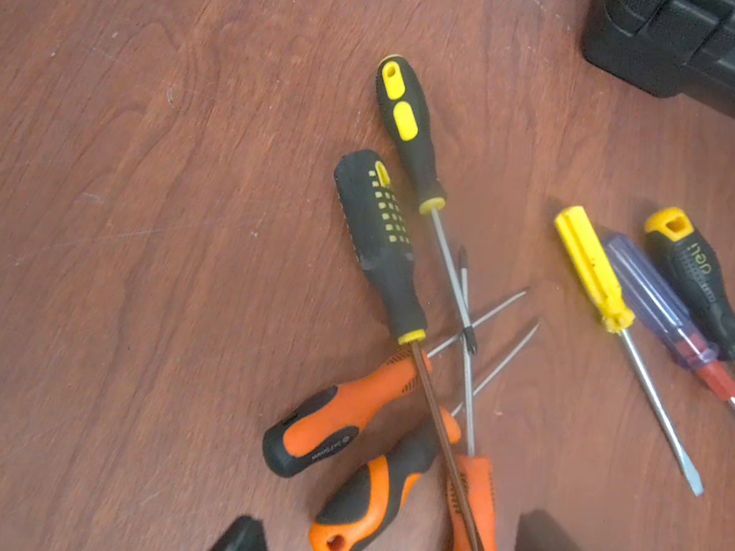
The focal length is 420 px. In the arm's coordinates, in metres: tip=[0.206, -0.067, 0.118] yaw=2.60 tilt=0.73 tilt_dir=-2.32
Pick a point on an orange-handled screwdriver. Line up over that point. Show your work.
Orange-handled screwdriver: pixel (323, 425)
Going straight down, the gripper lands at: (358, 462)
Offset right in the image ≈ -0.016 m
Offset up in the image ≈ 0.016 m
Image right, in the arm's axes = (cos(yaw), sin(yaw)) = (cos(2.60), sin(2.60)) = (-0.857, 0.516)
Image up, in the arm's axes = (-sin(yaw), cos(yaw)) = (-0.516, -0.857)
Move = offset right * image right + offset up * image up = -0.016 * (-0.857, 0.516) + 0.016 * (-0.516, -0.857) = (0.005, -0.022) m
Target = tip + move = (0.206, -0.067) + (0.005, -0.022) = (0.211, -0.089) m
Length of the move = sqrt(0.005^2 + (-0.022)^2) = 0.023 m
Already lined up (within 0.02 m)? 0.023 >= 0.02, so no
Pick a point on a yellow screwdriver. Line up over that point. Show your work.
Yellow screwdriver: pixel (580, 239)
Going straight down, the gripper lands at: (358, 462)
Offset right in the image ≈ 0.119 m
Offset up in the image ≈ 0.104 m
Image right, in the arm's axes = (cos(yaw), sin(yaw)) = (cos(2.60), sin(2.60)) = (-0.857, 0.516)
Image up, in the arm's axes = (-sin(yaw), cos(yaw)) = (-0.516, -0.857)
Move = offset right * image right + offset up * image up = 0.119 * (-0.857, 0.516) + 0.104 * (-0.516, -0.857) = (-0.156, -0.028) m
Target = tip + move = (0.206, -0.067) + (-0.156, -0.028) = (0.050, -0.095) m
Length of the move = sqrt((-0.156)^2 + (-0.028)^2) = 0.158 m
Already lined up (within 0.02 m)? 0.158 >= 0.02, so no
